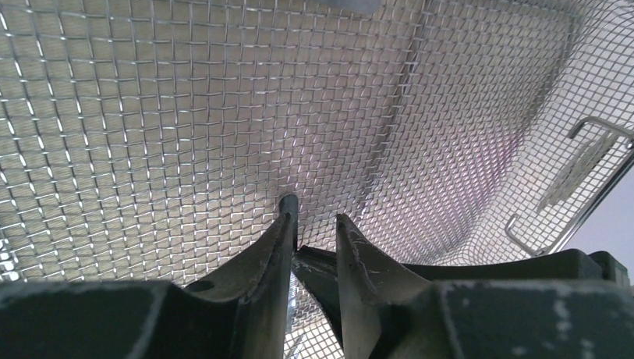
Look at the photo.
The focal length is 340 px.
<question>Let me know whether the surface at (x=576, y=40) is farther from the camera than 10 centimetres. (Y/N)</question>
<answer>Y.</answer>
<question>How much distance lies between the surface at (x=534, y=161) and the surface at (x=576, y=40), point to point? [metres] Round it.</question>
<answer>~0.10 metres</answer>
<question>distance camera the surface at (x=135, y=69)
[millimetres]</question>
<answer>Estimated at 96 millimetres.</answer>
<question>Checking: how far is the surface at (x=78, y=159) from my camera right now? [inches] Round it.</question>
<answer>Roughly 4 inches.</answer>
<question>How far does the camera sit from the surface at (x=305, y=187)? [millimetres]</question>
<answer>About 165 millimetres from the camera.</answer>
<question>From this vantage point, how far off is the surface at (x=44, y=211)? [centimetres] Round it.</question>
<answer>I'd estimate 10 centimetres.</answer>
